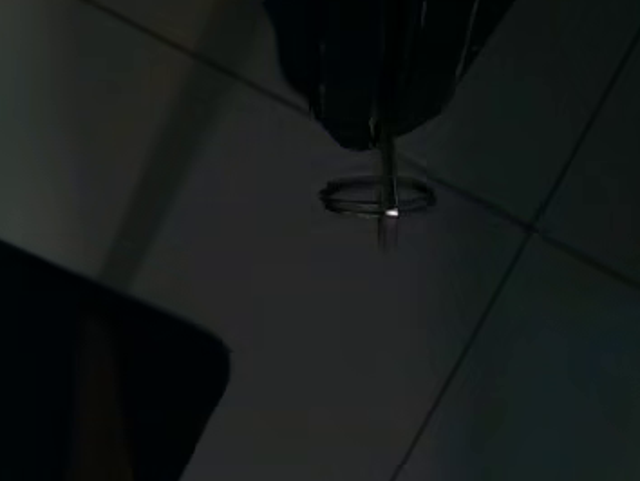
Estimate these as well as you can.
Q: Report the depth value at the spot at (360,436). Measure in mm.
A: Roughly 795 millimeters from the viewpoint.
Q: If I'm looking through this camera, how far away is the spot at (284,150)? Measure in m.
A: Approximately 0.699 meters.
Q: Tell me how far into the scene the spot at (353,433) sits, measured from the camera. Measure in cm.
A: It's roughly 79.3 centimeters from the lens.
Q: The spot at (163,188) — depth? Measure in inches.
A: Around 27.6 inches.
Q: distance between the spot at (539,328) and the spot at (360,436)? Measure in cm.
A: Somewhere around 22.7 centimeters.
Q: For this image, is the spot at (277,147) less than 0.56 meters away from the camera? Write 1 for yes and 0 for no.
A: 0
